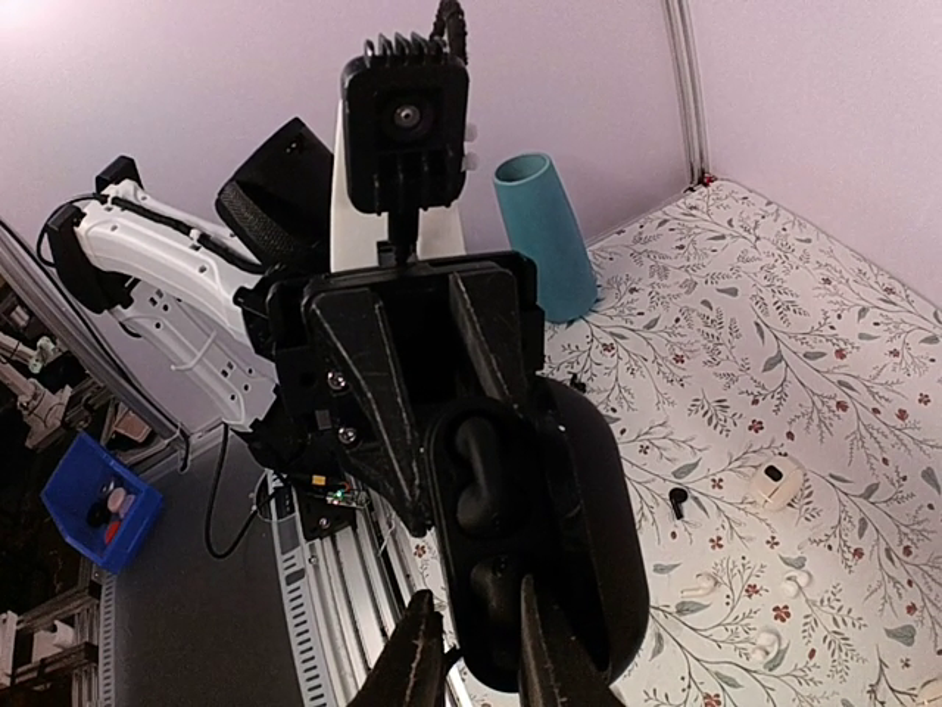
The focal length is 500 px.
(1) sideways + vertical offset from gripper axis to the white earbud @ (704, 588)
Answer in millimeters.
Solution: Right 203 millimeters, down 262 millimeters
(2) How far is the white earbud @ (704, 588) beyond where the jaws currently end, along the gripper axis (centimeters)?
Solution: 18.9 centimeters
